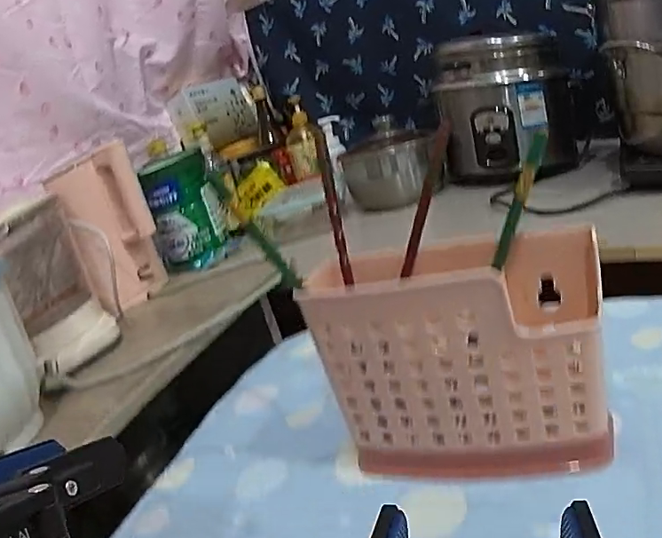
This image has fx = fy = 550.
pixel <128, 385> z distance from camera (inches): 21.4
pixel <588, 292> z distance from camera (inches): 12.5
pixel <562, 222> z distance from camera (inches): 26.1
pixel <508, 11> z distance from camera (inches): 40.3
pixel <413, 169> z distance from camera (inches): 36.3
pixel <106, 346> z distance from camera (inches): 26.3
